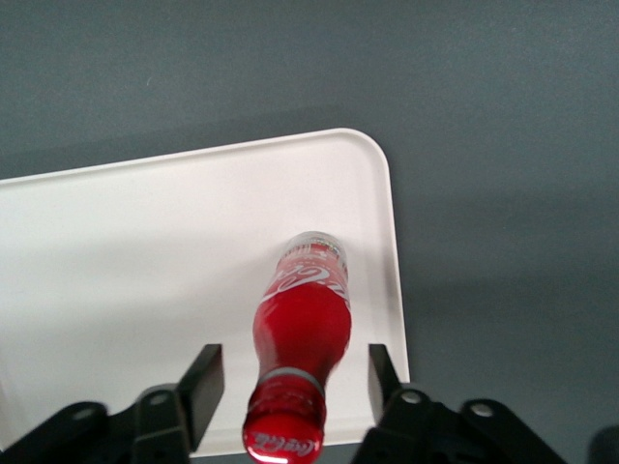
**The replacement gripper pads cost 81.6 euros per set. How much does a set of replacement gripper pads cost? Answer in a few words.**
81.6 euros per set

**Give the depth of point (403, 292) relative to the camera. [inches] Digits only.**
11.9

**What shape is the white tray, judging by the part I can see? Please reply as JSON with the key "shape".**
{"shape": "rectangle with rounded corners"}

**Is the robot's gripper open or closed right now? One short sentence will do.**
The gripper is open.

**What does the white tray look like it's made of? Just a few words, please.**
Smooth plastic, it seems

**What's the depth to point (459, 442) in inches? Digits only.**
3.6

**From the camera, how far is the coke bottle at (303, 333) in inches? Digits only.**
5.7

